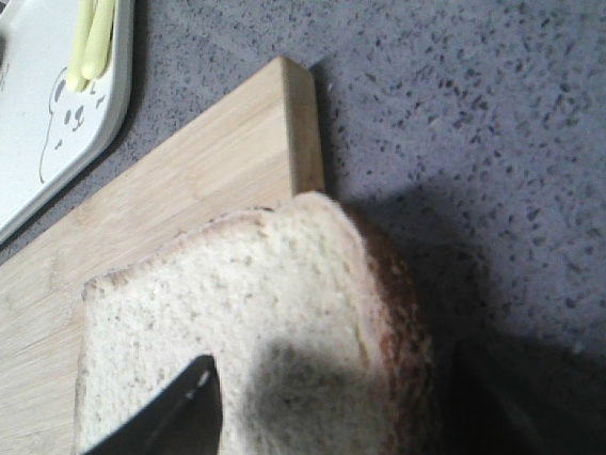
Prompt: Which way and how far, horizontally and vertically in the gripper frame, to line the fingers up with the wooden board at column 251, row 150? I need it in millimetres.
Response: 31 mm to the left, 37 mm up

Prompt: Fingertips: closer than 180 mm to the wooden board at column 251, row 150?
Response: Yes

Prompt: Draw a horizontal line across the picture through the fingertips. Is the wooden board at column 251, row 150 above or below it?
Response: Above

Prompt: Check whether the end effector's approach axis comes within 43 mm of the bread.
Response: Yes

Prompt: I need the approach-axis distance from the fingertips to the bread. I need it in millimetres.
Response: 17 mm

